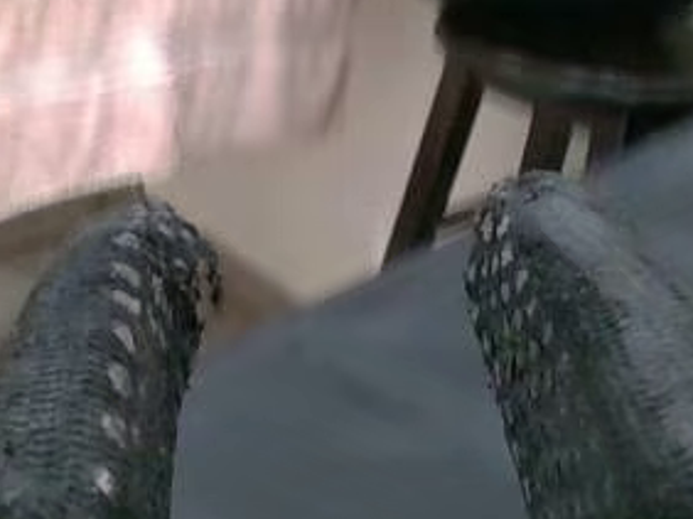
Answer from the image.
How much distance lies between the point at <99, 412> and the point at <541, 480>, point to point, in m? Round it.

Somewhere around 0.04 metres.

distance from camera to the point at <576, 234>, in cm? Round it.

Around 8 centimetres.

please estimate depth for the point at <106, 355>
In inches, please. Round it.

About 3 inches.

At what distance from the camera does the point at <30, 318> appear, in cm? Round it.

The depth is 8 centimetres.

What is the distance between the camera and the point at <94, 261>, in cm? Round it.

8 centimetres or so.

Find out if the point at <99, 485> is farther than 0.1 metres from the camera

No

